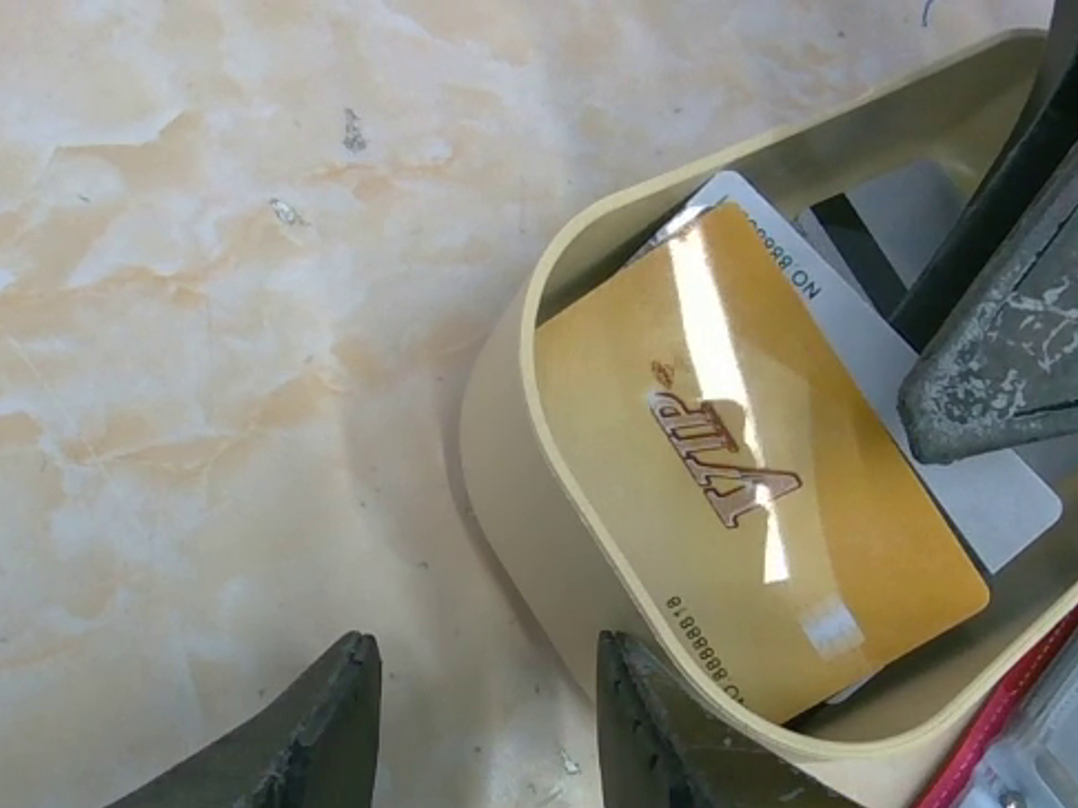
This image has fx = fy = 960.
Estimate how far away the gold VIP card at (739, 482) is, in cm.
17.1
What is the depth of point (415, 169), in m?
0.200
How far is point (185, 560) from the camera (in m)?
0.163
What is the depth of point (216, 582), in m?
0.163
